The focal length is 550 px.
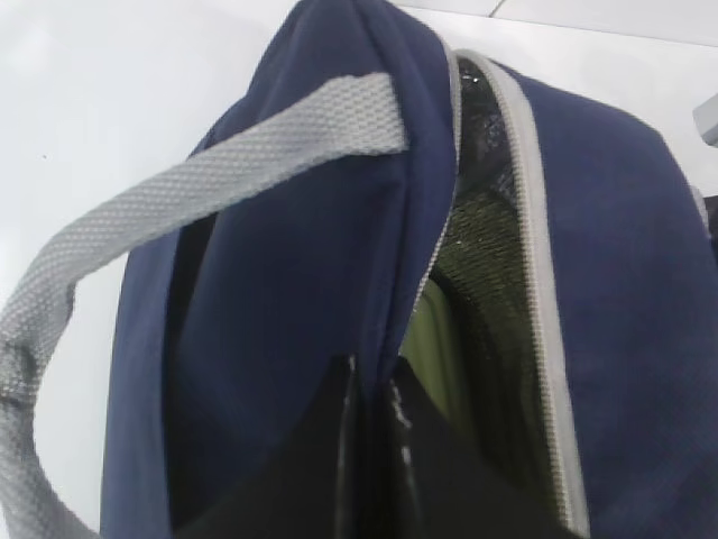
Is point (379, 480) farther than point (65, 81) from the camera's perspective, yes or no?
No

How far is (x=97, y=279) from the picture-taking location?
28.6 centimetres

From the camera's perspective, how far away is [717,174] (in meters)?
0.517

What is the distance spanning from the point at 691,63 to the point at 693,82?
0.025 m

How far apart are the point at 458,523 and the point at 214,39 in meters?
0.366

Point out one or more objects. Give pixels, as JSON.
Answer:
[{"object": "lunch bag", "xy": [304, 258]}, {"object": "lunch box", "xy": [432, 337]}]

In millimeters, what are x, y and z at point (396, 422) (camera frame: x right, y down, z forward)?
(6, 27, 88)

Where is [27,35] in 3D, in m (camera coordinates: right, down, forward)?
(-0.191, -0.124, 0.320)

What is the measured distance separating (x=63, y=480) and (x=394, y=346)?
0.719 feet

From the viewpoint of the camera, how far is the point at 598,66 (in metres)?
0.510

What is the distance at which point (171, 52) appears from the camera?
352mm

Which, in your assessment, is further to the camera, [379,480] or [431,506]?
[379,480]

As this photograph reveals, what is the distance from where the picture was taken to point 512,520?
0.209ft

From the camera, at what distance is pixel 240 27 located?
38.0 centimetres

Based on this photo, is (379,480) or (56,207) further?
(56,207)

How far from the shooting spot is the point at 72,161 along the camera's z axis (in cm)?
30.4

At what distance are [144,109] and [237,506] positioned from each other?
0.310 meters

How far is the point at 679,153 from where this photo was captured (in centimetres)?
50.9
